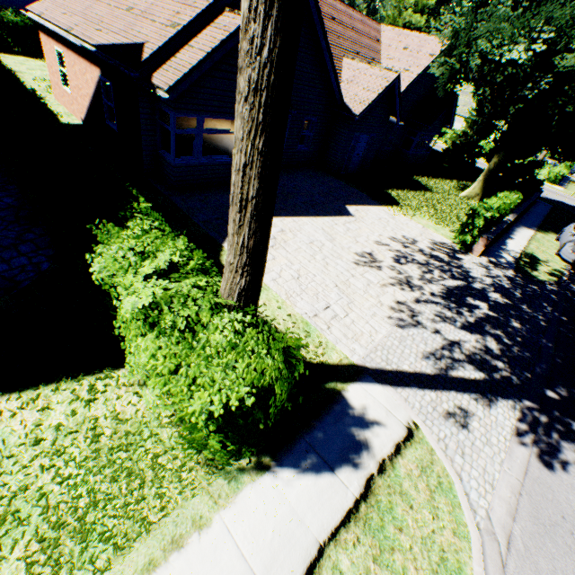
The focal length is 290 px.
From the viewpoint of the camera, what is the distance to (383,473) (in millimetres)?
4699

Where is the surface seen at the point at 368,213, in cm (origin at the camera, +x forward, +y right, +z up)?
(1365, 386, 352)

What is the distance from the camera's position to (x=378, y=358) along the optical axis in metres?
6.74

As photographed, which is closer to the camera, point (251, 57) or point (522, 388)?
point (251, 57)

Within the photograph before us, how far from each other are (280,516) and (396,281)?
751 centimetres

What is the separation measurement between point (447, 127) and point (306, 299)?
2537 centimetres

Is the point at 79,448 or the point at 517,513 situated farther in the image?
the point at 517,513

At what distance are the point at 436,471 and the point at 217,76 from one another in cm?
1191

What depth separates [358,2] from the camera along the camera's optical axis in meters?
79.5

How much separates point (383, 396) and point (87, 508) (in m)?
5.01

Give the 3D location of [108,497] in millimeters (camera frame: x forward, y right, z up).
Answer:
(3703, -2309, -2702)

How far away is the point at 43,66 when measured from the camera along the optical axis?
64.8 ft

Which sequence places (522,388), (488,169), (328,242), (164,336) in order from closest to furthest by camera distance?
1. (164,336)
2. (522,388)
3. (328,242)
4. (488,169)

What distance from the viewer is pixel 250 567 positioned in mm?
3498

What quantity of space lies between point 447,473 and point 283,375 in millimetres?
3936

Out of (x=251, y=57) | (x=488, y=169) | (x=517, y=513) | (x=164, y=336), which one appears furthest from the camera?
(x=488, y=169)

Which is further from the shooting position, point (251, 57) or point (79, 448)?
point (79, 448)

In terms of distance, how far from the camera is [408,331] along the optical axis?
771 centimetres

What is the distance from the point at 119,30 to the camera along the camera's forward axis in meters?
9.48

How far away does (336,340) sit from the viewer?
22.5 feet

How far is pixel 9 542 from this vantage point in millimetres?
3258

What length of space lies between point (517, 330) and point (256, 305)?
895 cm

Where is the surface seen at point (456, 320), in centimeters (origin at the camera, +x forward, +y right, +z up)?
(862, 508, -98)
